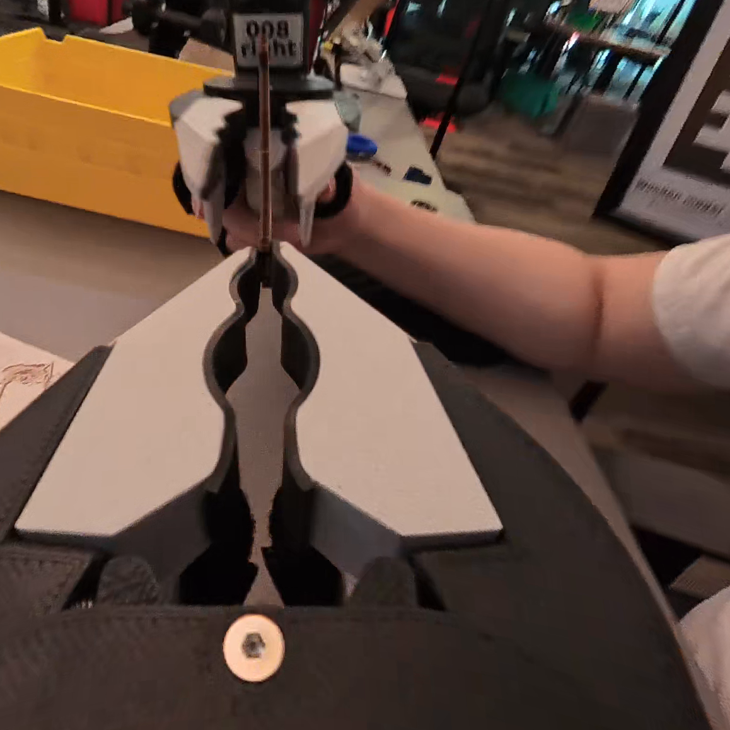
Operator: camera to point (254, 233) distance pls
Use meters. Answer in a sentence.
Robot: It's 0.284 meters away.
Operator: Which is more close to camera, point (581, 206) or point (452, 256)? Answer in a sentence.
Robot: Point (452, 256) is closer to the camera.
Operator: Where along the depth axis is point (504, 318), counting from the camera, in meters? Tell me briefly.
Robot: Approximately 0.407 meters.
Operator: how far away is point (713, 0) from the camera in this shot
Use meters. Tell me briefly.
Robot: Approximately 0.598 meters.
Operator: Compute the depth of point (388, 200) in camera coordinates. Use meters. Tell me briefly.
Robot: Somewhere near 0.347 meters.
Operator: Point (478, 436) — depth, in meters? Answer in a sentence.
Robot: I'd say 0.084 meters.
